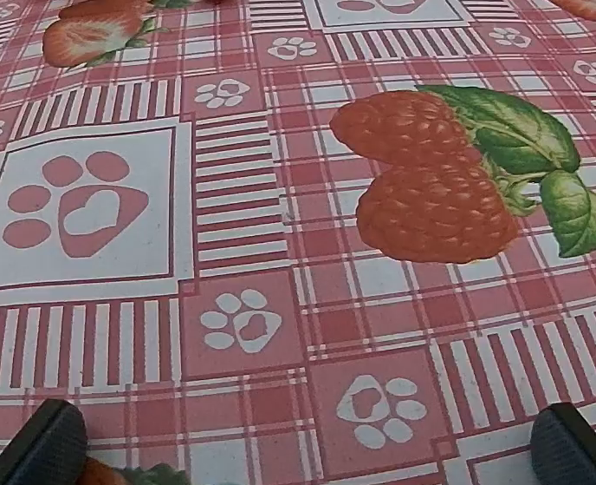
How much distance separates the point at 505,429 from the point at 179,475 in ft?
0.241

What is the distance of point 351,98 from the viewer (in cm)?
18.4

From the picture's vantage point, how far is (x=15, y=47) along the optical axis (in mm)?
223

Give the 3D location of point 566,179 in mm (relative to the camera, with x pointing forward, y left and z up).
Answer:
(158, -87, 21)

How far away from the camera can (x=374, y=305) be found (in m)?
0.132

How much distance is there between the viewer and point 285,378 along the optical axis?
0.396 ft

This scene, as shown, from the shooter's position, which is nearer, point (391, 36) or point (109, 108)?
point (109, 108)

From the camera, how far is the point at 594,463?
0.259ft

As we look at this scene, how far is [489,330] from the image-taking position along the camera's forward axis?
0.415 ft

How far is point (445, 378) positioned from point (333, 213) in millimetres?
57

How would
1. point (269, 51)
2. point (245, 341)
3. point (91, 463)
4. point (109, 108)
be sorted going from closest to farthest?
point (91, 463), point (245, 341), point (109, 108), point (269, 51)

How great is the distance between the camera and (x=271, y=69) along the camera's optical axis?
197 millimetres

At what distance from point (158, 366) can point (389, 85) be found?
0.421 feet

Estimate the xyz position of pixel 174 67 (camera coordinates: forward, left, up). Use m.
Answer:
(0.201, 0.049, 0.069)

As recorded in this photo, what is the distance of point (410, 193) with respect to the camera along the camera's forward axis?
0.155 metres

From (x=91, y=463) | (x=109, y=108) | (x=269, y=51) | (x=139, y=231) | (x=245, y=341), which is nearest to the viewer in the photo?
(x=91, y=463)

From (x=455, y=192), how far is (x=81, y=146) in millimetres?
124

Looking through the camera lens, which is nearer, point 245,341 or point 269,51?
point 245,341

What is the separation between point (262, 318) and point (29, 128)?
121 mm

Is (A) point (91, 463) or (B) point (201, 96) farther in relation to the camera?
(B) point (201, 96)

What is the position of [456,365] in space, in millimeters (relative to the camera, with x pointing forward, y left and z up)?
(121, -38, -29)

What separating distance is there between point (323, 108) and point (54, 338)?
0.115 metres

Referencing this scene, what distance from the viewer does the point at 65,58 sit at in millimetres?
210
